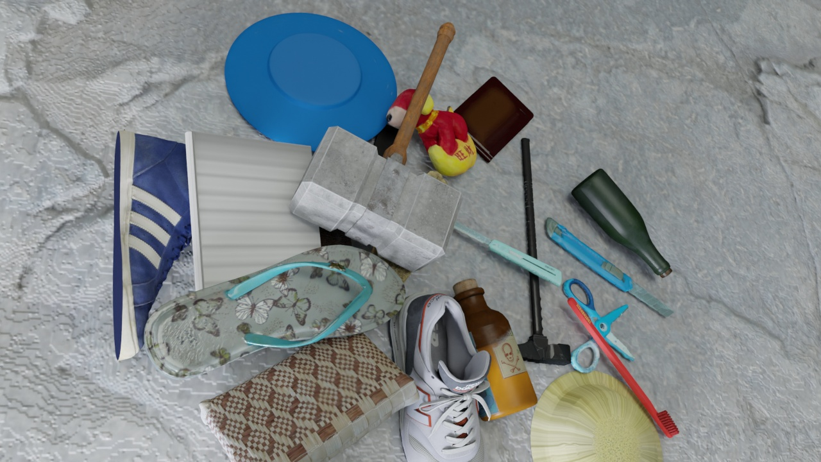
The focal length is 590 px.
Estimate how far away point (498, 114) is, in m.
0.837
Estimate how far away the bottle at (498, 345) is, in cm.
67.7
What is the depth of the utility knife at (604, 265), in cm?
81.2
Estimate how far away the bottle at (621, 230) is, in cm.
82.5
